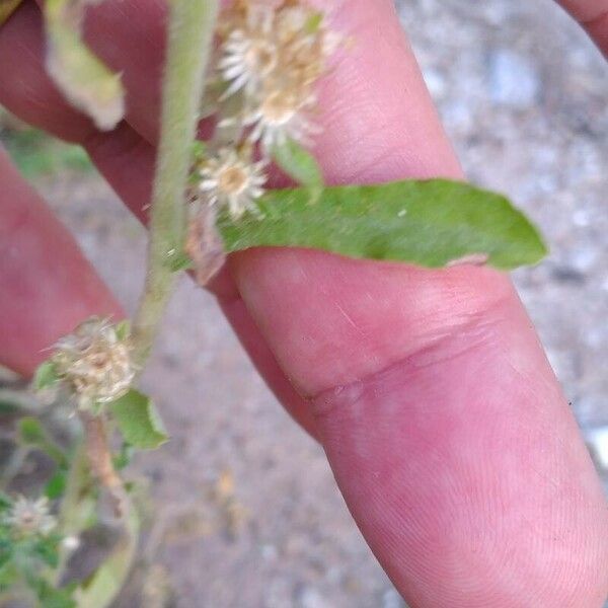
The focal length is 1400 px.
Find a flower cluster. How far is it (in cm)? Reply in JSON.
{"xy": [94, 363], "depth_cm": 11.3}
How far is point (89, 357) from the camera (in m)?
0.113
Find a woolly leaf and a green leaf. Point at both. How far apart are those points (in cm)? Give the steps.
Woolly leaf: at (139, 421), depth ≈ 11.5 cm
Green leaf: at (394, 225), depth ≈ 11.5 cm
Difference across the image ≈ 2.6 cm
Depth difference = 11.5 - 11.5 = 0.0 cm
Distance = sqrt(difference across the image^2 + depth difference^2) = sqrt(2.6^2 + 0.0^2) = 2.6 cm
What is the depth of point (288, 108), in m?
0.103
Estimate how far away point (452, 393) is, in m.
0.132
